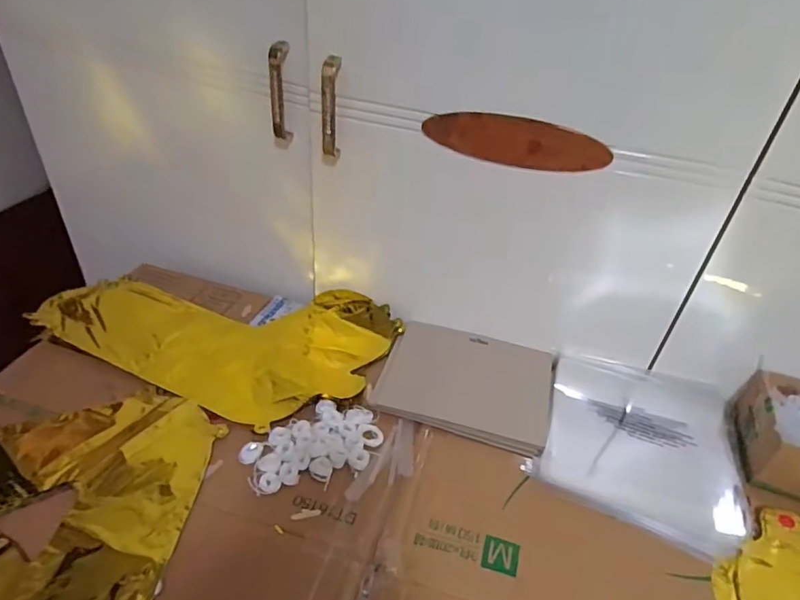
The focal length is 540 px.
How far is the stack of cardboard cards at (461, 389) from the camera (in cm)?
65.3
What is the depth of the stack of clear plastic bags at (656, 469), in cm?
60.7
